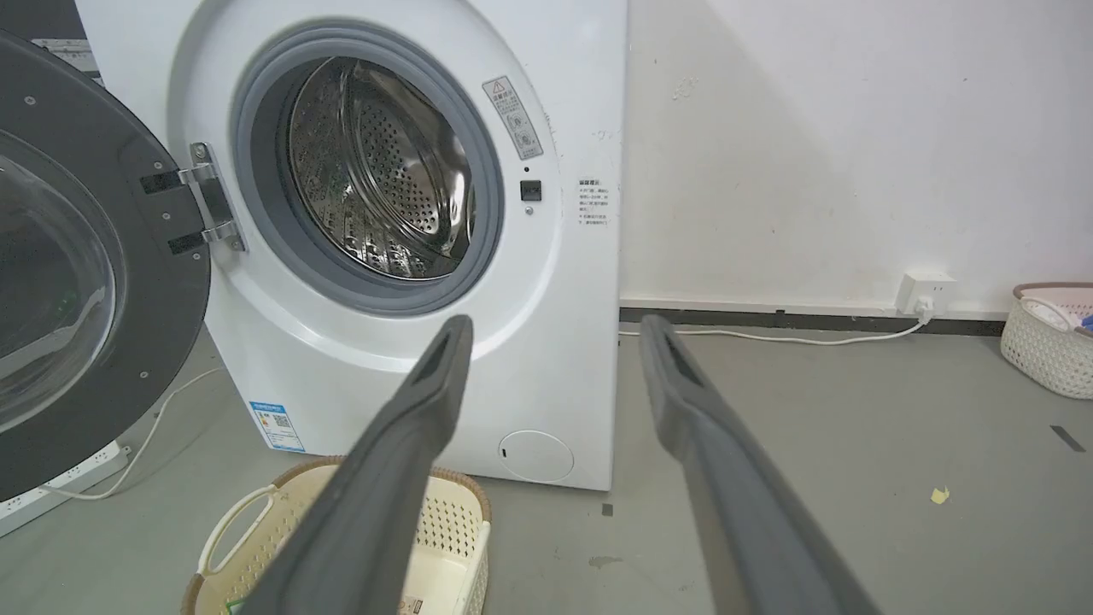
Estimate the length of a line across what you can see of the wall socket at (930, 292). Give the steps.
Real size ≈ 11.0 cm
Edges: (898, 291), (952, 294)
Size in pixels = √((952 - 898)² + (294 - 291)²) = 54 px
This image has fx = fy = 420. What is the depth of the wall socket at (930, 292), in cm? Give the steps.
Depth = focal length × real size / size in pixels = 420 × 11.0 / 54 = 85.6 cm
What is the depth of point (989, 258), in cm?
86.6
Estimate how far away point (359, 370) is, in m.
0.60
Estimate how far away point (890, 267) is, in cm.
91.6
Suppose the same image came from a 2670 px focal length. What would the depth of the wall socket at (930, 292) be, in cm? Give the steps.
Depth = focal length × real size / size in pixels = 2670 × 11.0 / 54 = 543.9 cm
